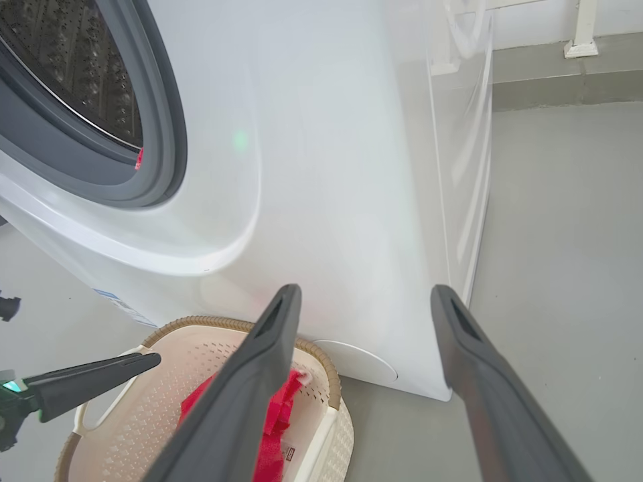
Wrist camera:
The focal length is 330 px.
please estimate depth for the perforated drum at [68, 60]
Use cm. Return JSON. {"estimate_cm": 42.5}
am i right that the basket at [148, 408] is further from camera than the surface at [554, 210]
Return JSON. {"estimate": false}
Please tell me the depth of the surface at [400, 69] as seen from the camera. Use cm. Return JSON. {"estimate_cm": 12.5}
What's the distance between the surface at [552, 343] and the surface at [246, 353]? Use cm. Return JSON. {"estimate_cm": 42.0}
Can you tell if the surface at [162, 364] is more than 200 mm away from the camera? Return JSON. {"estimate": true}
